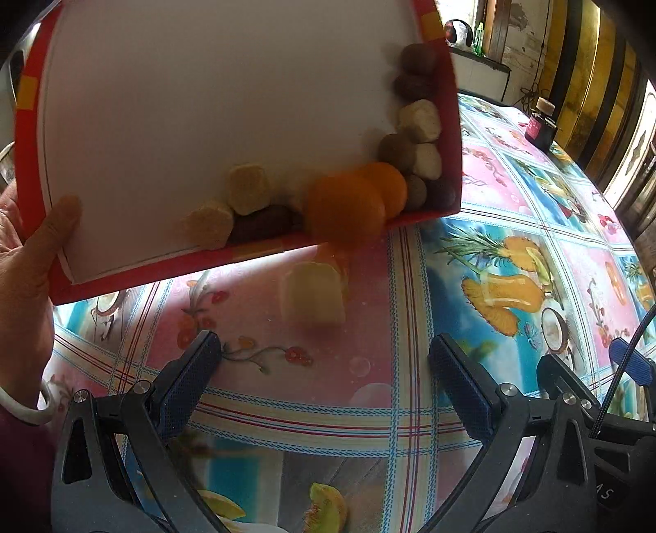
Find which of the spot at pixel (x=396, y=454) and the spot at pixel (x=349, y=288) lies farther from the camera.
[A] the spot at pixel (x=349, y=288) [B] the spot at pixel (x=396, y=454)
A
Find which of the spot at pixel (x=181, y=406) and the spot at pixel (x=184, y=312) lies farther from the camera.
[A] the spot at pixel (x=184, y=312) [B] the spot at pixel (x=181, y=406)
A
Find which of the spot at pixel (x=493, y=366) and the spot at pixel (x=464, y=440) lies farther from the camera.
[A] the spot at pixel (x=493, y=366) [B] the spot at pixel (x=464, y=440)
A
Please report the distance between the lens and the spot at pixel (x=304, y=345).
[A] 36.2 cm [B] 11.5 cm [C] 64.3 cm [D] 20.4 cm
B
how far apart the spot at pixel (x=181, y=406) and the spot at pixel (x=184, y=312)
[A] 6.5 cm [B] 3.5 cm
A
